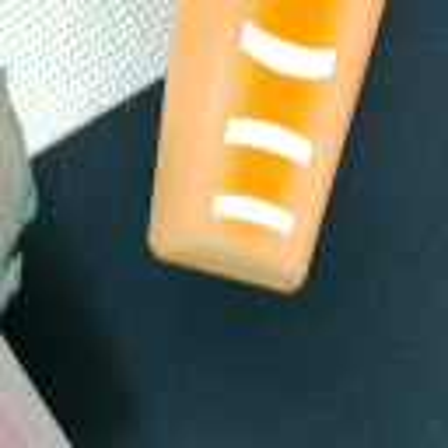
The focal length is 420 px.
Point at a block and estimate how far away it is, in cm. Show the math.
Pixel: (260, 96)
Edges: (167, 103), (339, 148)
Size in pixels = sqrt((339 - 167)**2 + (148 - 103)**2) = 178 px
Real size ~ 4.0 cm
Depth = focal length * real size / size in pixels = 420 * 4.0 / 178 = 9.4 cm
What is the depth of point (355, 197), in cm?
12.1
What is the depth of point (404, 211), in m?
0.122
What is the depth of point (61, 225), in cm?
12.6
